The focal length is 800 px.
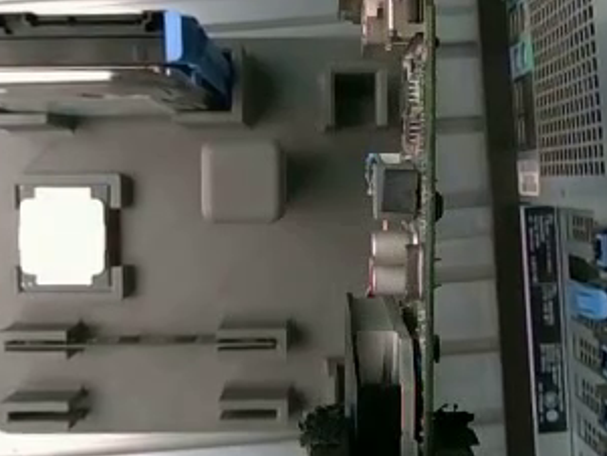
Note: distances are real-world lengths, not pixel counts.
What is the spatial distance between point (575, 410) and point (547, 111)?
0.530 feet

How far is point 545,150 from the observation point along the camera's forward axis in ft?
1.16

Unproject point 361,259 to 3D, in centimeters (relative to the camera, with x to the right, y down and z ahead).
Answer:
(3.1, 1.6, 42.1)

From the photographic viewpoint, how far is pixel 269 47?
1.365 ft

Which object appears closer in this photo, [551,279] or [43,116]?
[43,116]

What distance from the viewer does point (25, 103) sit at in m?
0.34

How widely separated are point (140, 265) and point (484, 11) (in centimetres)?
22.2

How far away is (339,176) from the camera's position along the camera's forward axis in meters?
0.42

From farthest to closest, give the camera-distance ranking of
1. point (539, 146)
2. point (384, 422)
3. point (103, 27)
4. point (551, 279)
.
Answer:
1. point (551, 279)
2. point (539, 146)
3. point (103, 27)
4. point (384, 422)

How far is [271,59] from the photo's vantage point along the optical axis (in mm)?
416

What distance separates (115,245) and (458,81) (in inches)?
7.87

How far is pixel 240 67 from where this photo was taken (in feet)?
1.25

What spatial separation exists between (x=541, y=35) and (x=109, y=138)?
22.3cm

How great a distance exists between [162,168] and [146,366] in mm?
105

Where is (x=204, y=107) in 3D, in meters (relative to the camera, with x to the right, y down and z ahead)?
(-0.046, -0.056, 0.374)

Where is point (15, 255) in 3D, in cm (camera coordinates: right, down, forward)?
(-15.0, 1.4, 42.1)

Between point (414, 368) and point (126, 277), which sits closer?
point (414, 368)

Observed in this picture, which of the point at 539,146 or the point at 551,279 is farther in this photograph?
the point at 551,279

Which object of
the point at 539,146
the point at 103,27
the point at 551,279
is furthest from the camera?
the point at 551,279

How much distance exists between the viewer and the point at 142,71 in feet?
0.89

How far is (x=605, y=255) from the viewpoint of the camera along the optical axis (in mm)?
277

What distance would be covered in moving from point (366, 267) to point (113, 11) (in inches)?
7.51

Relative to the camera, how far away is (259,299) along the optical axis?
42.4 cm
